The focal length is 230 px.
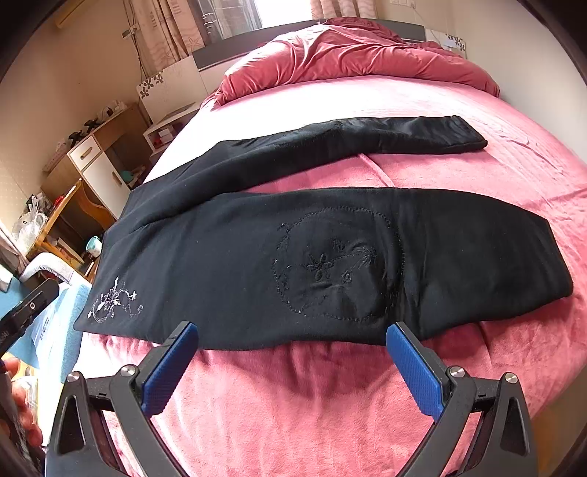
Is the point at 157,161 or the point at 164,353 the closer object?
the point at 164,353

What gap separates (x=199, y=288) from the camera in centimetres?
25.5

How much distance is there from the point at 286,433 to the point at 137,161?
7.889 feet

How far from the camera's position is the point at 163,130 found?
1391 millimetres

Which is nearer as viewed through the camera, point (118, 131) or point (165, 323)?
point (165, 323)

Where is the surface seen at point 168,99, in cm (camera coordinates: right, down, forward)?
(-101.6, -130.6, 134.6)

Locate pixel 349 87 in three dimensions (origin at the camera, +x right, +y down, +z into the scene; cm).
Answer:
(22.4, -65.3, 67.8)

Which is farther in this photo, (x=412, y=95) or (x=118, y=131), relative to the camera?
(x=118, y=131)

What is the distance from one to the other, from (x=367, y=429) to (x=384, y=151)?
1.319 feet

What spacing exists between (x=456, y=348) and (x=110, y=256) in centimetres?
55.6

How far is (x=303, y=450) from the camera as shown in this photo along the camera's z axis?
0.484 feet

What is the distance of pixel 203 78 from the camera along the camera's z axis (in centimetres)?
125.9

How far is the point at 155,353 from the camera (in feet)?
0.260

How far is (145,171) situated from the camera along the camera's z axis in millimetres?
1629

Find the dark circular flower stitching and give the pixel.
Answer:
[330,272]

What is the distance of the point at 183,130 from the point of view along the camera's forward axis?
0.820 metres

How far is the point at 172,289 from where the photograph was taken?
0.265m

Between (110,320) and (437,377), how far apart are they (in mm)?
398
